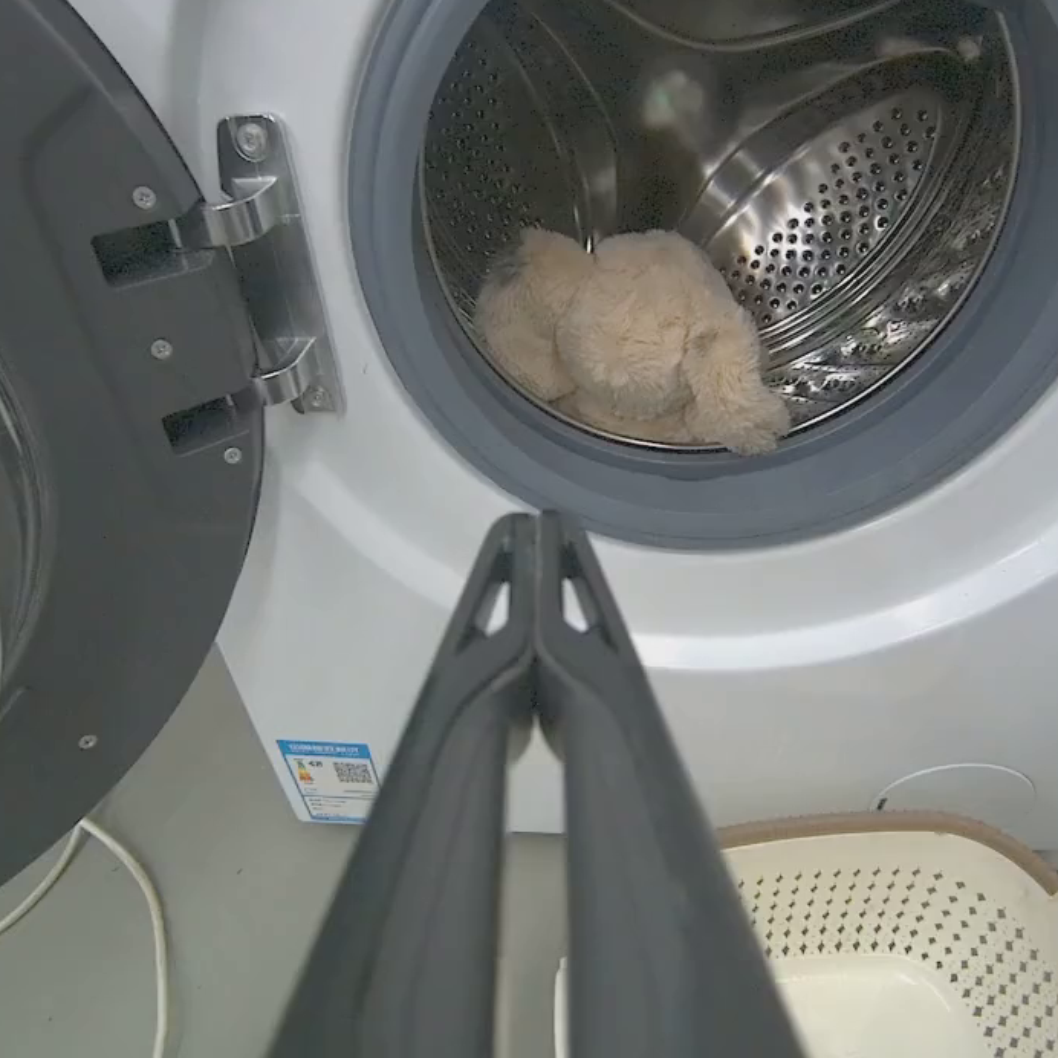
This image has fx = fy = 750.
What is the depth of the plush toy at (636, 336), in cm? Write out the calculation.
Actual span ~ 12.8 cm
Endpoints: (623, 434), (652, 231)
Apparent span = sqrt((652 - 623)**2 + (434 - 231)**2) = 205 px
Depth = focal length * actual span / apparent span = 750 * 12.8 / 205 = 46.8 cm
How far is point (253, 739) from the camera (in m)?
0.697
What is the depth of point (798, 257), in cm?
69.8
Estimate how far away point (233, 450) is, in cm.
33.2
